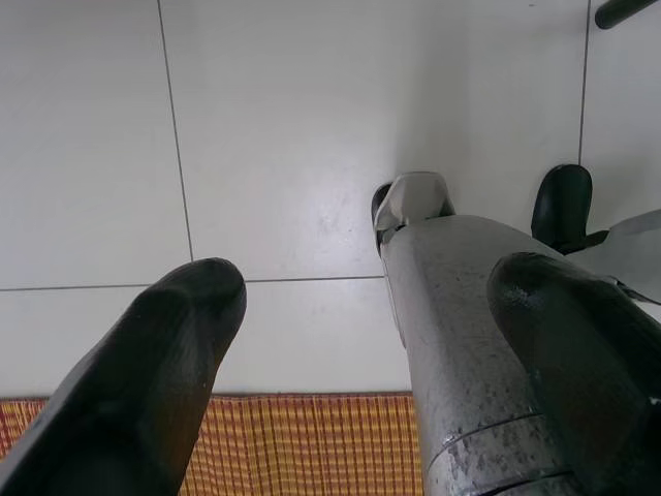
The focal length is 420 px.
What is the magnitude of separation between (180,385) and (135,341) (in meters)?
0.010

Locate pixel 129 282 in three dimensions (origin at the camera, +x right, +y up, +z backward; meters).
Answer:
(-0.324, -0.055, -0.665)

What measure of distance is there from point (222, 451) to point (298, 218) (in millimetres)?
424

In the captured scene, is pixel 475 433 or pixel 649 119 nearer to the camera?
pixel 475 433

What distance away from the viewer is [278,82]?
589 mm

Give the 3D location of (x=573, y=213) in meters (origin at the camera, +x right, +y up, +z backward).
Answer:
(0.332, 0.048, -0.568)

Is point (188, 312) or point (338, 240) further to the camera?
point (338, 240)

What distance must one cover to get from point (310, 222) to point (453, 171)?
222 mm

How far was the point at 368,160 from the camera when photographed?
0.600 meters

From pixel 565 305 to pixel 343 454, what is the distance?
700 mm

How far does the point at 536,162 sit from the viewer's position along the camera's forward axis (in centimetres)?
58.4

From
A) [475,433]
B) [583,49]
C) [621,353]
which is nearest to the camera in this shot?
[621,353]

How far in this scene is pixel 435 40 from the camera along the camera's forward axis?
1.838 ft

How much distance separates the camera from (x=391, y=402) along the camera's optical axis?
67.3 centimetres

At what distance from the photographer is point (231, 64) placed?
590mm

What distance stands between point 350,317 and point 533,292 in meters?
0.580

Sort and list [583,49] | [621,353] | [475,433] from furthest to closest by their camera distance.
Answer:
[583,49]
[475,433]
[621,353]

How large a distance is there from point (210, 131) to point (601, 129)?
0.553 m

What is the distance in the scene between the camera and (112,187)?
641 mm

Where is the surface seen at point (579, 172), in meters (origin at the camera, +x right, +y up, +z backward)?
(0.338, 0.104, -0.561)

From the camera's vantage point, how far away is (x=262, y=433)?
0.700 metres

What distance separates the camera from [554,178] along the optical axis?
572mm

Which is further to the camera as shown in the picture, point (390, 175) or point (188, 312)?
point (390, 175)
